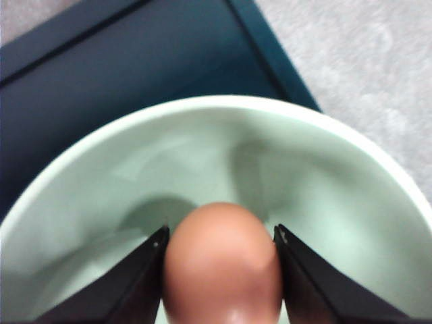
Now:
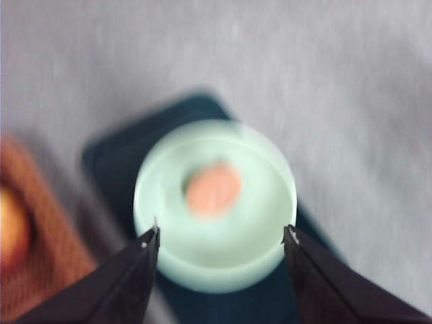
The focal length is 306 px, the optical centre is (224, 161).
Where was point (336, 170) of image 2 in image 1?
out of view
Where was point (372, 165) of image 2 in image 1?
out of view
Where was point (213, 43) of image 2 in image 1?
out of view
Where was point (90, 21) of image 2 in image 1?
out of view
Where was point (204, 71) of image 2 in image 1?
out of view
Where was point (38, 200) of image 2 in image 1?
out of view
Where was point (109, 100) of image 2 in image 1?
out of view
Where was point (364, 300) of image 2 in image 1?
on the gripper
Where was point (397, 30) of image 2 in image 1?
out of view
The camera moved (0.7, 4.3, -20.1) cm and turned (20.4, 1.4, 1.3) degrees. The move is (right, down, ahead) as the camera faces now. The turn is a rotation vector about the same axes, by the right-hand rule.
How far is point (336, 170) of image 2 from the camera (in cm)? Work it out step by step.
Match in image 1: out of view, so can't triangulate
Depth ~ 35.2 cm
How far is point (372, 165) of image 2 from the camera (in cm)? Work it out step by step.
Match in image 1: out of view, so can't triangulate
Depth ~ 35.9 cm
